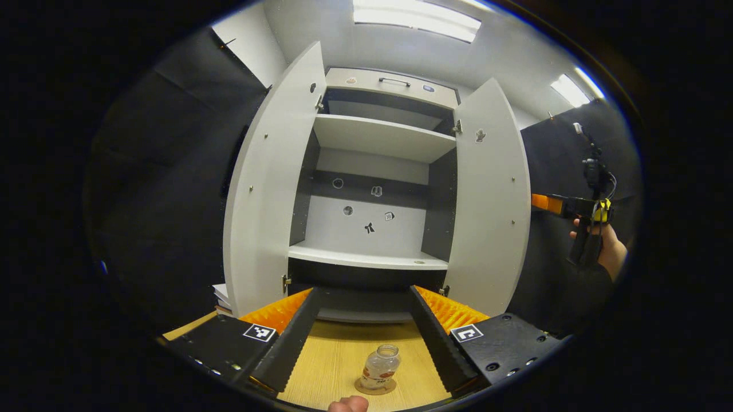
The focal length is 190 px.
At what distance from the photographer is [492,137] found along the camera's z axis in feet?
1.087

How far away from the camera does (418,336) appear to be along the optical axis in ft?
1.586

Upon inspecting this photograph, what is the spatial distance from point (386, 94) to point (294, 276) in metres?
0.731

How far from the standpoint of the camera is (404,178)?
0.704 metres

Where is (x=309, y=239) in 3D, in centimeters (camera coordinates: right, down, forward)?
(-21.3, 13.3, 66.3)

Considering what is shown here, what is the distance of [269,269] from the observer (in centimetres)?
29.8

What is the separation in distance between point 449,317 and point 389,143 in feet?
1.976

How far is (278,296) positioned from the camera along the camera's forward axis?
1.091ft

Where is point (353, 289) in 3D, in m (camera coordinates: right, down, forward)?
(-0.048, 0.352, 0.635)

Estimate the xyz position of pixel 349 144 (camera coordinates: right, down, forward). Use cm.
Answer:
(-5.8, -26.5, 62.9)

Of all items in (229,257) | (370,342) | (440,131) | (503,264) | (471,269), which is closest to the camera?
(229,257)

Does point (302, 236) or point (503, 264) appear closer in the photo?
point (503, 264)

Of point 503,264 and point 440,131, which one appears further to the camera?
point 440,131

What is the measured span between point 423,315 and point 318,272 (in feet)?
2.049

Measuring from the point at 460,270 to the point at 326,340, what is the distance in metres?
0.480

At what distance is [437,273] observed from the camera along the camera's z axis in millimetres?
511

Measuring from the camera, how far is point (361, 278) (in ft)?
2.198

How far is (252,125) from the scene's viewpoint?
7.57 inches

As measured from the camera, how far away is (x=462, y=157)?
18.43 inches

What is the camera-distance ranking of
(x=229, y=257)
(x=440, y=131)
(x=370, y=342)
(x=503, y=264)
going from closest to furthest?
1. (x=229, y=257)
2. (x=503, y=264)
3. (x=370, y=342)
4. (x=440, y=131)

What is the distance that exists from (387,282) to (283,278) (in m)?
0.448

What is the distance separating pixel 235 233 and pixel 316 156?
0.508 m

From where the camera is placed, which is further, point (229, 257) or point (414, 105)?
point (414, 105)
